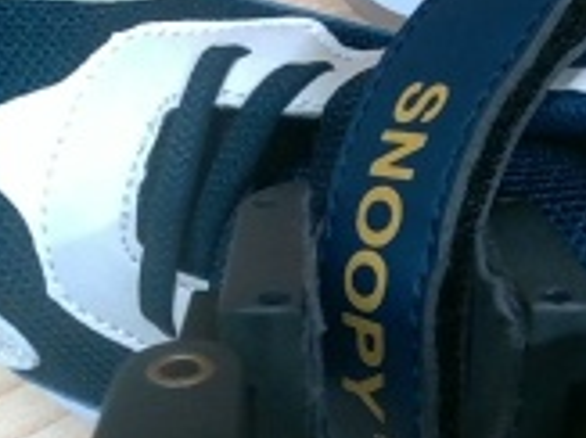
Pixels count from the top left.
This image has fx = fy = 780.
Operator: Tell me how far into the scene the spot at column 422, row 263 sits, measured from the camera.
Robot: About 0.085 meters.
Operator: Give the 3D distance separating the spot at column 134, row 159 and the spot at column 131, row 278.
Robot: About 0.020 meters.
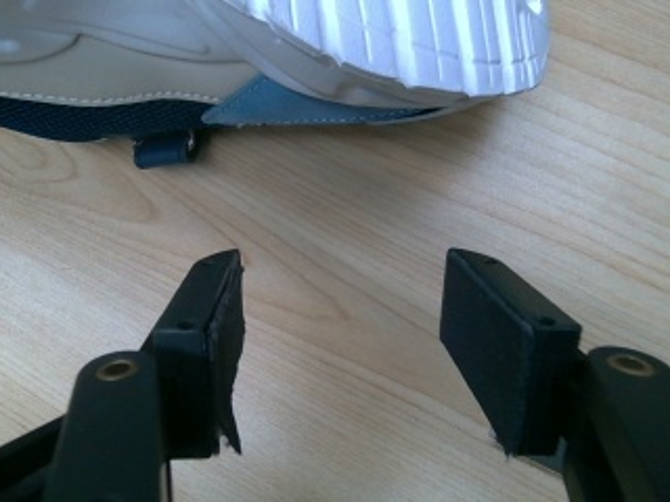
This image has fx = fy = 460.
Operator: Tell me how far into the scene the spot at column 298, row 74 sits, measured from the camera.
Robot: About 0.104 meters.
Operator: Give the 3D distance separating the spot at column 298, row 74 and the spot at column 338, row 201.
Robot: About 0.065 meters.
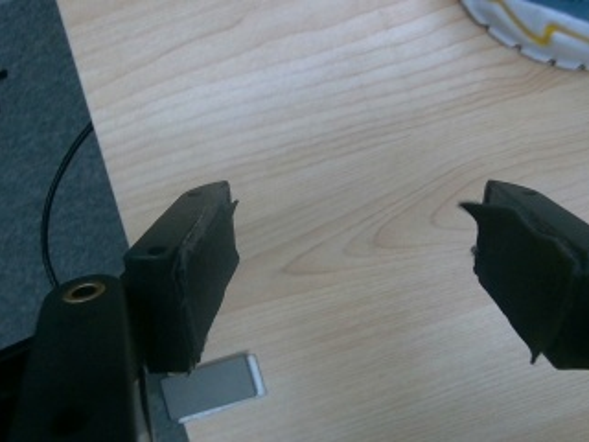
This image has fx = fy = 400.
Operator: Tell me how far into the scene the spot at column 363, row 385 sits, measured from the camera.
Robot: About 0.191 meters.
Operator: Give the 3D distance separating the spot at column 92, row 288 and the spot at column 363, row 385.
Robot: About 0.151 meters.
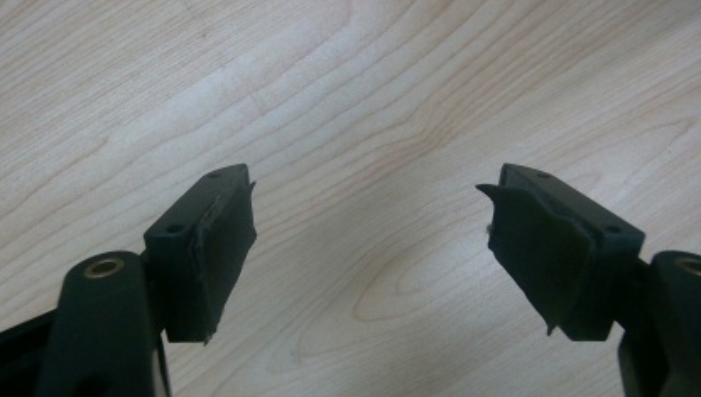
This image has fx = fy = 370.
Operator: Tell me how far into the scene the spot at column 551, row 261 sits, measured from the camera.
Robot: About 0.084 meters.
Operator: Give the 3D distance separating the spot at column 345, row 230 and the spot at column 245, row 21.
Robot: About 0.109 meters.
